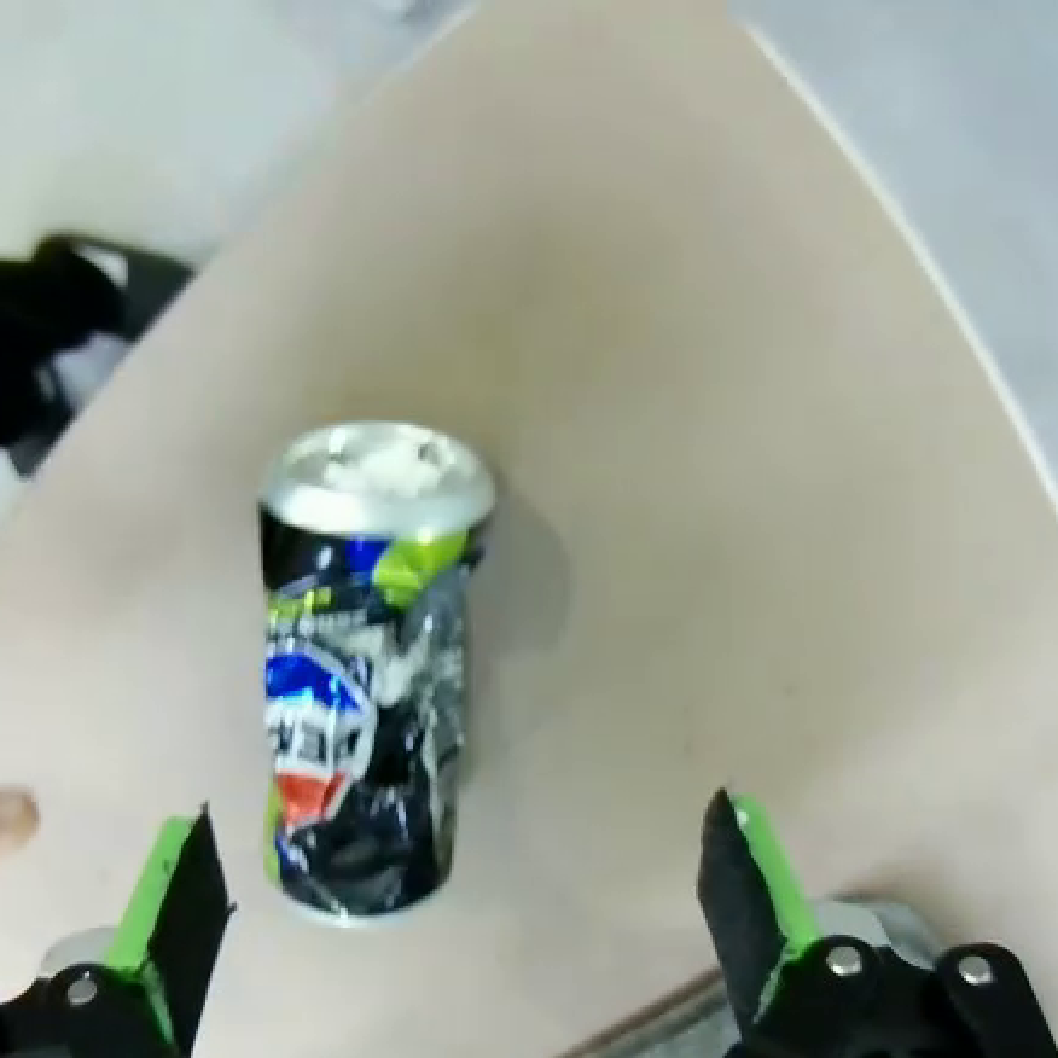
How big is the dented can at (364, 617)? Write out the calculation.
Physical span ≈ 12.1 cm
Edges: (327, 922), (388, 421)
Span in the image = √((388 − 327)² + (922 − 421)²) = 505 px
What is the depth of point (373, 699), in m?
0.190
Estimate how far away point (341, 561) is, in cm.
16.8
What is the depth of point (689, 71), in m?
0.166
